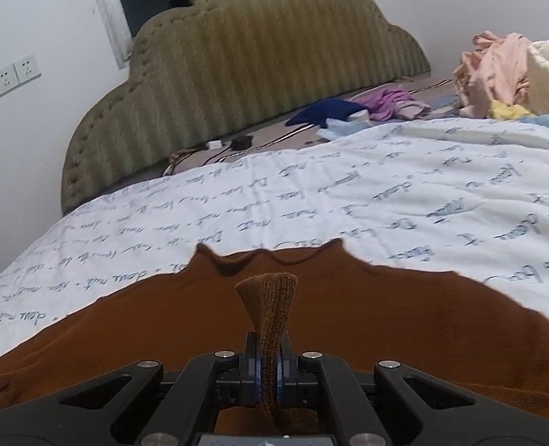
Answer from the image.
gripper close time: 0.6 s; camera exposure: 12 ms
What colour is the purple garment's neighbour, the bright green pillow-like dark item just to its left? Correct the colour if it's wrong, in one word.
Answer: Blue
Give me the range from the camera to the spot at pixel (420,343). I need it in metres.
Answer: 0.213 meters
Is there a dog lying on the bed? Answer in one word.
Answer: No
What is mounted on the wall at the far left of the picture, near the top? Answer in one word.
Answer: Outlets
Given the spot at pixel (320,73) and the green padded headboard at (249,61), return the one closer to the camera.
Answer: the green padded headboard at (249,61)
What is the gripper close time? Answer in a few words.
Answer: 0.6 s
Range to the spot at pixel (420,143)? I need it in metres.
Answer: 0.549 meters
